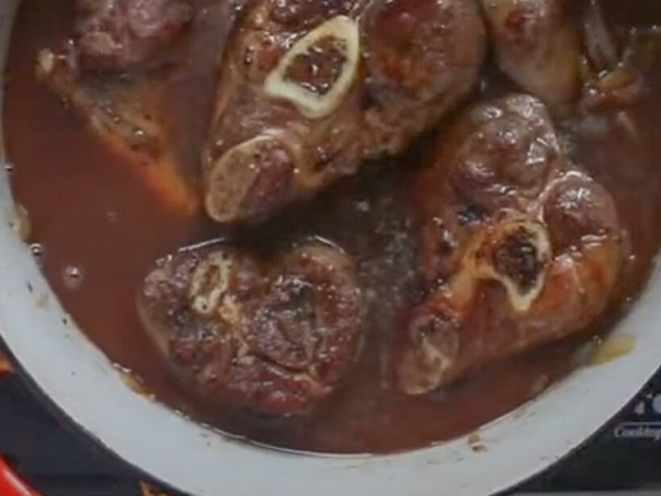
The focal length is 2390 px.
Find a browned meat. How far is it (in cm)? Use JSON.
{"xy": [506, 246], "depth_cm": 88.2}
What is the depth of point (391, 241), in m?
0.905
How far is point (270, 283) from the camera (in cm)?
89.7
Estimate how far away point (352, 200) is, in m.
0.907
